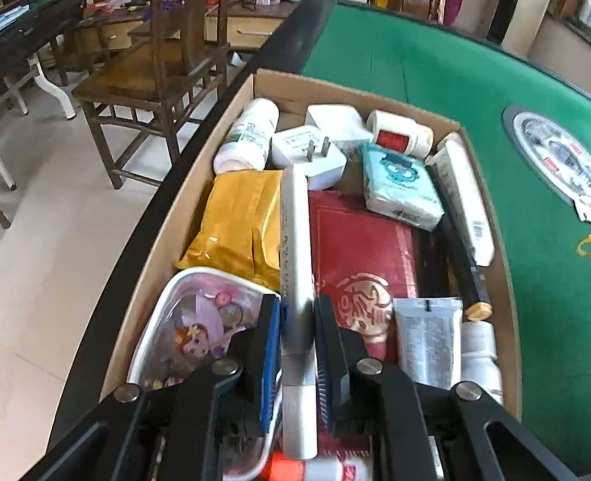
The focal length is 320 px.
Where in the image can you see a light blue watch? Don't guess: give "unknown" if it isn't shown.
unknown
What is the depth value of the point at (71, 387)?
Roughly 5.7in
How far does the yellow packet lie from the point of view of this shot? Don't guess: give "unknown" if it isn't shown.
Roughly 7.0in
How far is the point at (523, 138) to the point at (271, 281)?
Roughly 15.6in
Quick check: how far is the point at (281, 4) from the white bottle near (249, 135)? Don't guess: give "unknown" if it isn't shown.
Roughly 81.9in
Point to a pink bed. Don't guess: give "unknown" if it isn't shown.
unknown
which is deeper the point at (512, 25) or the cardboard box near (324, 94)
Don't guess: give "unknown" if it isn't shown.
The point at (512, 25)
